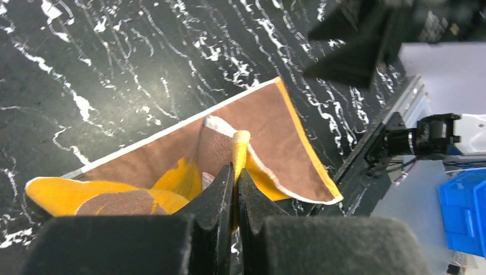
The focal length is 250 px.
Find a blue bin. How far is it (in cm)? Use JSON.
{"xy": [463, 191], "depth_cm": 68.1}
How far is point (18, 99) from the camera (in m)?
0.247
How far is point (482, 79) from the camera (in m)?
0.634
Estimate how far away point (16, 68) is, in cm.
24.9
